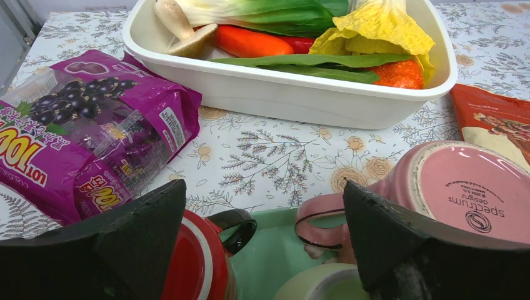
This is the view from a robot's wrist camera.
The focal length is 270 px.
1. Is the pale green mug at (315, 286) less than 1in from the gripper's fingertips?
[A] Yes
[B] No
[B]
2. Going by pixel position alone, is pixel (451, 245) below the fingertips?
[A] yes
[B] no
[A]
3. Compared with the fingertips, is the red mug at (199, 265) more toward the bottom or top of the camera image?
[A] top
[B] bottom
[B]
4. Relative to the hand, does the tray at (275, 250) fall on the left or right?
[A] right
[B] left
[A]
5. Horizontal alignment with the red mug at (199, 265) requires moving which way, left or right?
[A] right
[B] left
[B]
